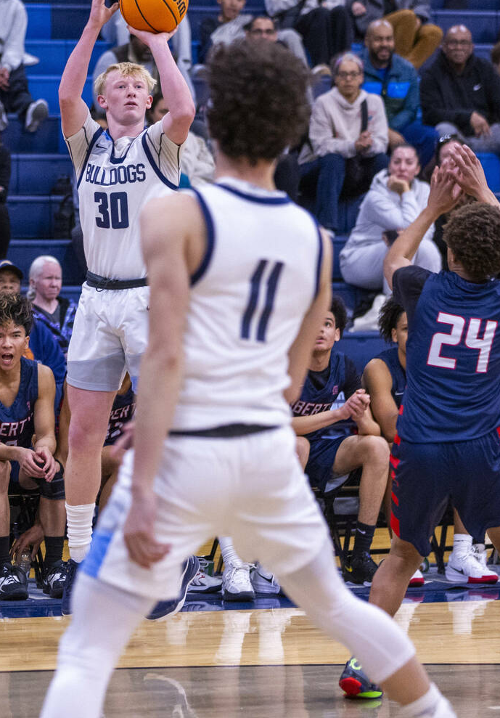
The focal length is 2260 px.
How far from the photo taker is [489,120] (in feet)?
66.4

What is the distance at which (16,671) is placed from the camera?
8661mm

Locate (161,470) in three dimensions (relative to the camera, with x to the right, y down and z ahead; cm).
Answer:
(-19, 24, 485)

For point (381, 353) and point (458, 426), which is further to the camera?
point (381, 353)

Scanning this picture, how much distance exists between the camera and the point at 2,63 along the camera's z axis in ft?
64.7

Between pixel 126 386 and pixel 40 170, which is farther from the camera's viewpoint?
pixel 40 170

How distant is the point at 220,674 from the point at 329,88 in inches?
480

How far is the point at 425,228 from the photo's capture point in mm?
7572

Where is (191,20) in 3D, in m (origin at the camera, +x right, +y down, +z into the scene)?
(-0.57, -3.32, 22.19)

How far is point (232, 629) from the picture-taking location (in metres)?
9.96

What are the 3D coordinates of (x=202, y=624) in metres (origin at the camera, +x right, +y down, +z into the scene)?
(-0.21, 1.19, 10.15)

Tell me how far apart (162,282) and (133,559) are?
23.2 inches

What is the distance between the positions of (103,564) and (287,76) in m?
1.13

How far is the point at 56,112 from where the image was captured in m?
20.7

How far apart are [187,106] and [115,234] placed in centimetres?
69

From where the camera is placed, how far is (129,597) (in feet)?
15.9

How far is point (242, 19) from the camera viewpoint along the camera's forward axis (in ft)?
66.5

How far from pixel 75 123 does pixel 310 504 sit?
4136mm

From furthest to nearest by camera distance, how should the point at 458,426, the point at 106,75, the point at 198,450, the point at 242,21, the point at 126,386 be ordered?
1. the point at 242,21
2. the point at 126,386
3. the point at 106,75
4. the point at 458,426
5. the point at 198,450

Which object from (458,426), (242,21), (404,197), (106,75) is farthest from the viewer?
(242,21)

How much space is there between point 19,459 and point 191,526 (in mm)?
6329

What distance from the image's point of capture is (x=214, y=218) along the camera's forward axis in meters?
4.82

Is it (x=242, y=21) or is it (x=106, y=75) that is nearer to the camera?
(x=106, y=75)
